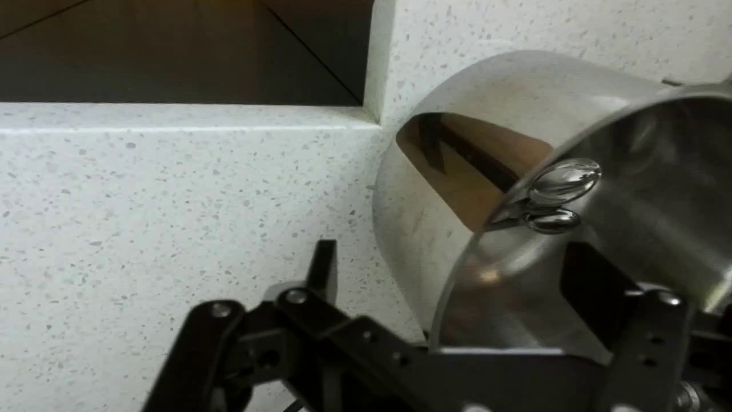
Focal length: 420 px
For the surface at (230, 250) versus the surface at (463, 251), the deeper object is the surface at (230, 250).
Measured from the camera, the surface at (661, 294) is 11.6 centimeters away.
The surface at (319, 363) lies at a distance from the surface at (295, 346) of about 1.9 centimeters.
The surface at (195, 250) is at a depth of 22.4 centimeters.
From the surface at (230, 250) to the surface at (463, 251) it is 13.5 centimeters.
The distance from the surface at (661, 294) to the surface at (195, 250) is 20.4 centimeters.
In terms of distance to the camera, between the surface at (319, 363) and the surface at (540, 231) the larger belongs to the surface at (540, 231).
